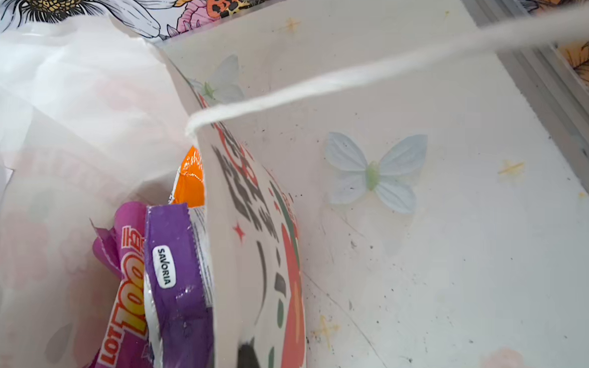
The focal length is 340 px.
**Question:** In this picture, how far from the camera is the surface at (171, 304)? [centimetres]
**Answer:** 17.7 cm

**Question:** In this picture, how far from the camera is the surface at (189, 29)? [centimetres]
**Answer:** 52.7 cm

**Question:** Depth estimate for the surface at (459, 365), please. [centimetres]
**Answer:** 31.0 cm

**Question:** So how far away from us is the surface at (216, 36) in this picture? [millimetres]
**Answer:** 490 mm

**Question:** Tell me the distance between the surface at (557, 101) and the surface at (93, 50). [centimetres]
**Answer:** 45.2 cm

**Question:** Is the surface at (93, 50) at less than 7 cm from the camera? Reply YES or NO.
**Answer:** NO

